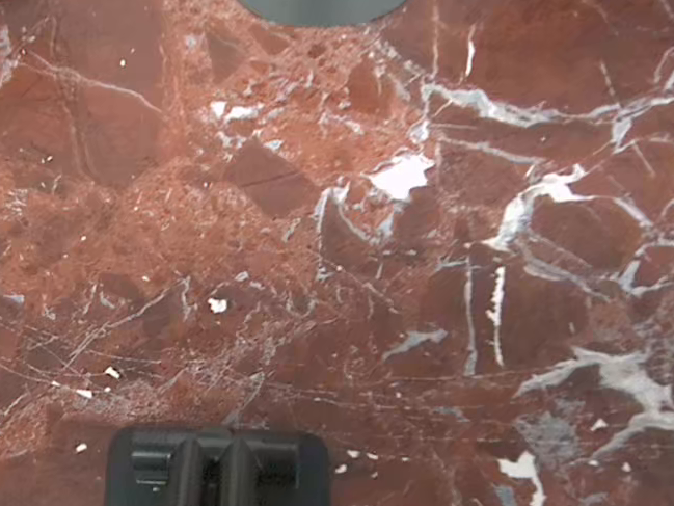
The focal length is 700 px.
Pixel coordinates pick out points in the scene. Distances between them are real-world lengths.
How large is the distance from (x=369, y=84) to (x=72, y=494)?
0.571 ft

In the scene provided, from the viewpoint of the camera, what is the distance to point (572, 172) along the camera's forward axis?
0.272m

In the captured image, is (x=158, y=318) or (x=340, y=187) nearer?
(x=158, y=318)

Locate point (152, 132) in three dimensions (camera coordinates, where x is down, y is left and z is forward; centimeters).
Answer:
(-4.2, 7.1, 26.2)

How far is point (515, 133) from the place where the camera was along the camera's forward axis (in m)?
0.276

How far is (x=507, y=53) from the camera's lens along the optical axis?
289mm

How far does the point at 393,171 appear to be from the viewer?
10.45 inches

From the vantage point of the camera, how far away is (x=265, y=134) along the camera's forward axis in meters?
0.266

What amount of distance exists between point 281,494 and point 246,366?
0.140 ft

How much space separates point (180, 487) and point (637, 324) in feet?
0.516

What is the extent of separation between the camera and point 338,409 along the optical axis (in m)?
0.230

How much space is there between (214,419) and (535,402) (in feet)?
0.334

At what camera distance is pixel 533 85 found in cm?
28.4

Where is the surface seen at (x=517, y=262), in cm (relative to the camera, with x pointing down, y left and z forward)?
(0.5, -5.7, 25.7)

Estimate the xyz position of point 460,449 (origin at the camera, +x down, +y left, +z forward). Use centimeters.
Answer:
(5.9, -3.7, 23.0)

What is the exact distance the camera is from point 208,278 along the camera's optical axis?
242mm

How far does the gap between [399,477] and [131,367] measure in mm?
93

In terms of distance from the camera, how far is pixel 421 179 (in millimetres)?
266

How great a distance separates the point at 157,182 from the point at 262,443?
0.105 m
